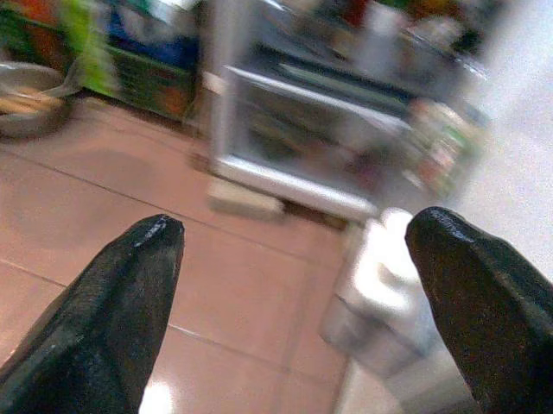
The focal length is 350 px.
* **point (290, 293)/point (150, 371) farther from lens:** Point (290, 293).
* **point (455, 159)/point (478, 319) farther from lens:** Point (455, 159).
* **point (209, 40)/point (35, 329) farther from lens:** Point (209, 40).
